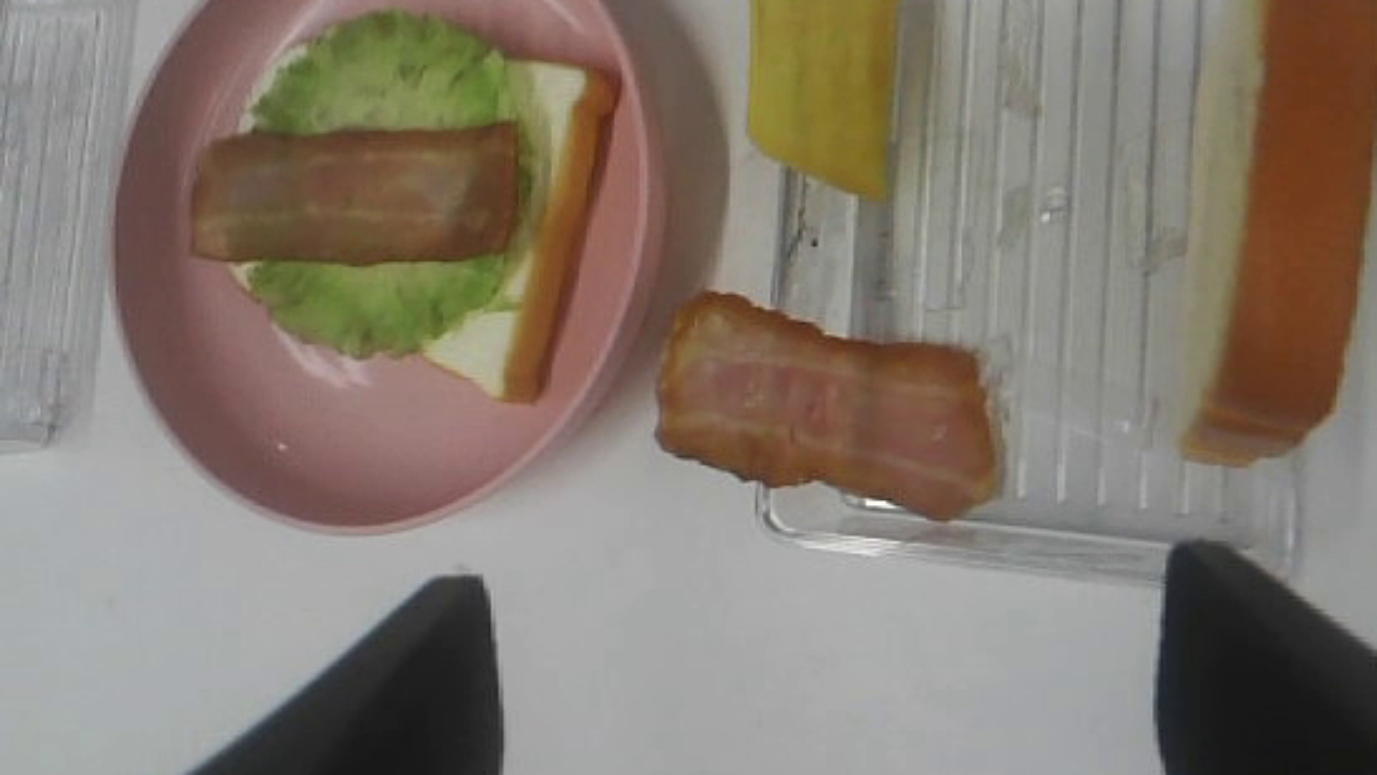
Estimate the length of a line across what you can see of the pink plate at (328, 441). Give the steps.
Actual size ≈ 19.5 cm
Edges: (149, 394), (617, 36)
Apparent size = √((617 − 149)² + (394 − 36)²) = 589 px
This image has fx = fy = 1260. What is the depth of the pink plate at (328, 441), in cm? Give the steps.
Distance = focal length × actual size ÷ apparent size = 1260 × 19.5 ÷ 589 = 41.7 cm
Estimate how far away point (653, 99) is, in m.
0.404
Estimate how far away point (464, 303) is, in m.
0.385
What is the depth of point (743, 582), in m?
0.376
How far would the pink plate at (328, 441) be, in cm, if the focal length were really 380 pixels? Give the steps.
Distance = focal length × actual size ÷ apparent size = 380 × 19.5 ÷ 589 = 12.6 cm
